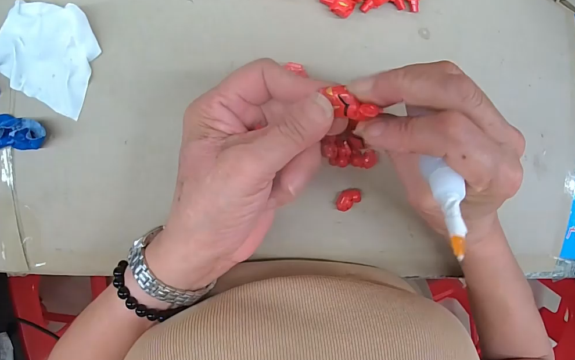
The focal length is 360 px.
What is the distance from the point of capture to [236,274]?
25.9 centimetres

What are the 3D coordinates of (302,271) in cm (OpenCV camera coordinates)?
(1.2, 7.0, 27.0)

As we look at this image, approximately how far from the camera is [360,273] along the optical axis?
26.9cm

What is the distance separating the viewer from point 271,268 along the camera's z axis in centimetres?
26.7

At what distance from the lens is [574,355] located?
69.3 centimetres

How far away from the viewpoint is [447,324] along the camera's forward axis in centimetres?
20.4

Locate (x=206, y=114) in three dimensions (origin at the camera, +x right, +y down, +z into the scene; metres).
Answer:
(-0.041, -0.034, 0.179)

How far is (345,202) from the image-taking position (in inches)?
10.60

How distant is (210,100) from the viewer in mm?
179

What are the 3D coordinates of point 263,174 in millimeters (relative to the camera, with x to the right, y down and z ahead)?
(-11, -3, 172)

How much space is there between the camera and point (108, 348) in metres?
0.20

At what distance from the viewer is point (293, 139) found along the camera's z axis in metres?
0.18
